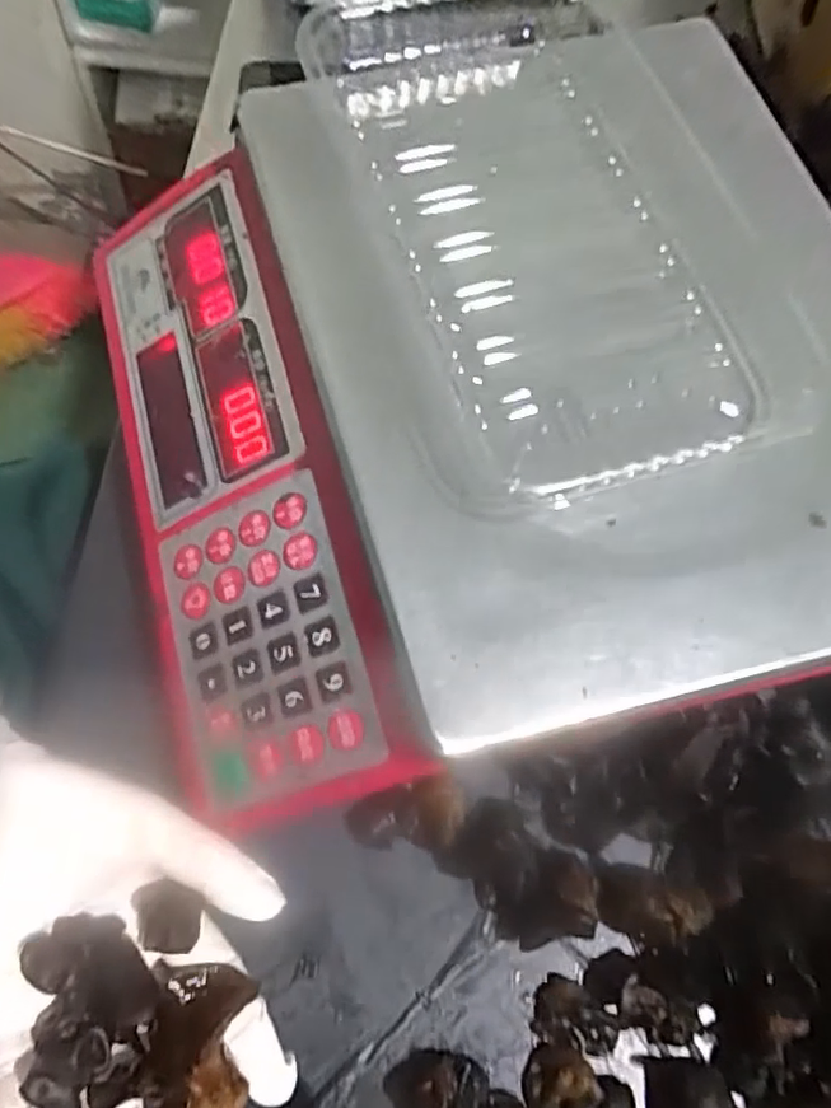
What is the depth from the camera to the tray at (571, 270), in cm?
27.7
